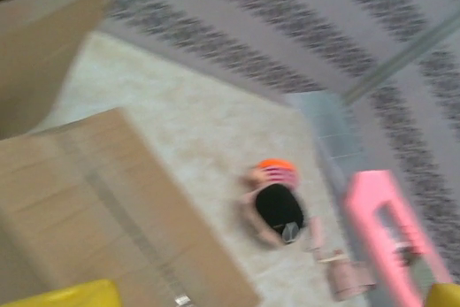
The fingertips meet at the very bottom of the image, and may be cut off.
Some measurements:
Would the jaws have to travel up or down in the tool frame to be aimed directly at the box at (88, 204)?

down

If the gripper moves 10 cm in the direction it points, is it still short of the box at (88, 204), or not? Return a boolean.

true

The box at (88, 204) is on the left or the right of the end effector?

left

